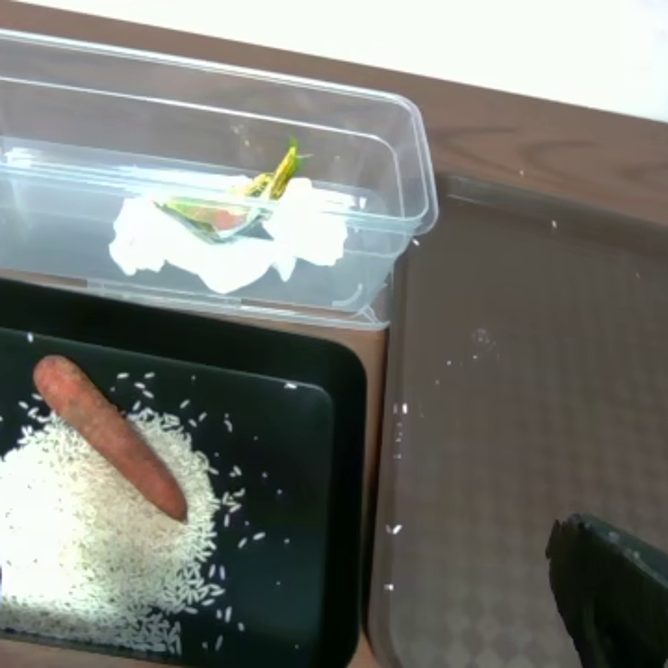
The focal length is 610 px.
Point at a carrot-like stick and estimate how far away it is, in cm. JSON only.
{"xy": [108, 436], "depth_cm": 32.4}
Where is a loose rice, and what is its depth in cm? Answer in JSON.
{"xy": [89, 529], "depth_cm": 32.1}
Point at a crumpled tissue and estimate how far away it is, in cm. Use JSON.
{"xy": [206, 251], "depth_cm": 38.9}
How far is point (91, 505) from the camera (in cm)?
32.8
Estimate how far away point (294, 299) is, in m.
0.424
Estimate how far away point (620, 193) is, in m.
0.570
